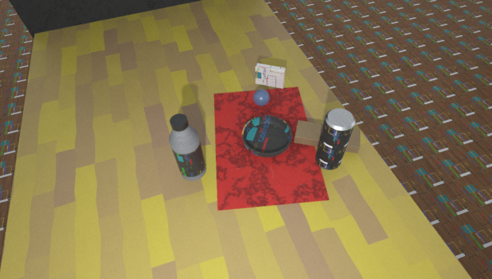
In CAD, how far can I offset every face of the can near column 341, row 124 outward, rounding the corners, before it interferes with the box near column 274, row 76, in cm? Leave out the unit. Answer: 20.9
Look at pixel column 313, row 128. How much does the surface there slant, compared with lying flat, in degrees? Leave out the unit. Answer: 0
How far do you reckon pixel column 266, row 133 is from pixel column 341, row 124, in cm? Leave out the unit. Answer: 19.8
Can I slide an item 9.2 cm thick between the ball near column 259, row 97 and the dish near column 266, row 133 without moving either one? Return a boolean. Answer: False
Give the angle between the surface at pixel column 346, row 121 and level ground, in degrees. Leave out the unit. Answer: 0
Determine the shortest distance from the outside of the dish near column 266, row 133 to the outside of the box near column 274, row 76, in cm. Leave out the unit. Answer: 11.9
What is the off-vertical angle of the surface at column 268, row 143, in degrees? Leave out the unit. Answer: 90
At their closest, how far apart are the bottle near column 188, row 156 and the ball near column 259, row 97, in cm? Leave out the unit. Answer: 19.2
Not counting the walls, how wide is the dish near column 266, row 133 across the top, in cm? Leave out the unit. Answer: 10.3
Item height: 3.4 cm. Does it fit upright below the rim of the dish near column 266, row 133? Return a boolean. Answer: False
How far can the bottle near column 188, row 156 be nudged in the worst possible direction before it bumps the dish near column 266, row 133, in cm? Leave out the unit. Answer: 9.1
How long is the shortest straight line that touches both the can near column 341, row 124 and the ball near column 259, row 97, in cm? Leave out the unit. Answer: 17.2
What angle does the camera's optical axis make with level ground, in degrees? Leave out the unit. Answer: 52
